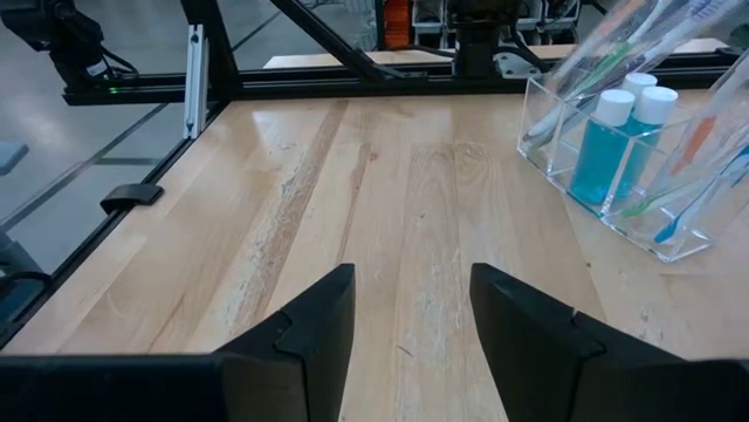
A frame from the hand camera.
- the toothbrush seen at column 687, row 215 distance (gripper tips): 256 millimeters
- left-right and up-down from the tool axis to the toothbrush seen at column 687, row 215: right by 206 millimeters and down by 37 millimeters
